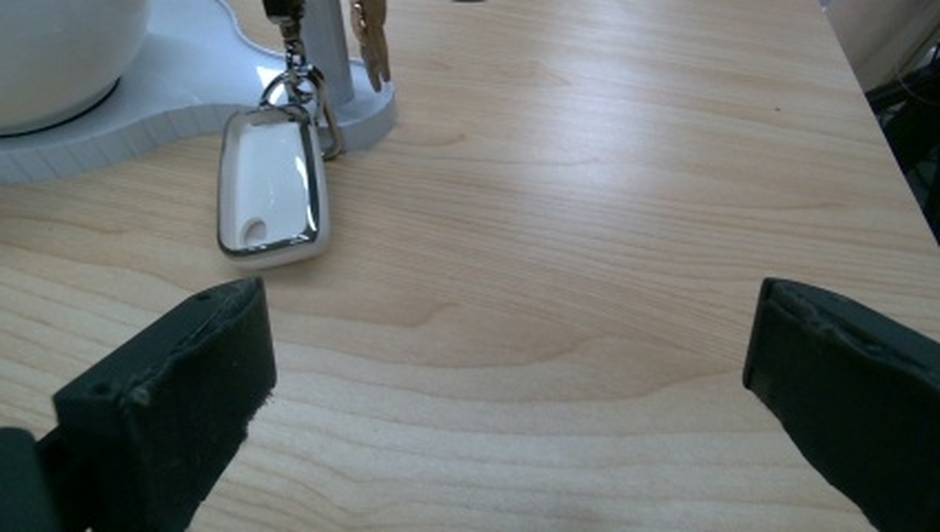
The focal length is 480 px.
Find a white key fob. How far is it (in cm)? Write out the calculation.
Position in the image: (271, 180)
Edge pixels: (218, 186), (324, 186)
Size in pixels = 324 - 218 = 106 px
True size ≈ 4.1 cm
Depth = focal length × true size / size in pixels = 480 × 4.1 / 106 = 18.6 cm
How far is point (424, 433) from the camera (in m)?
0.149
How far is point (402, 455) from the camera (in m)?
0.144
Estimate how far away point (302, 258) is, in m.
0.176
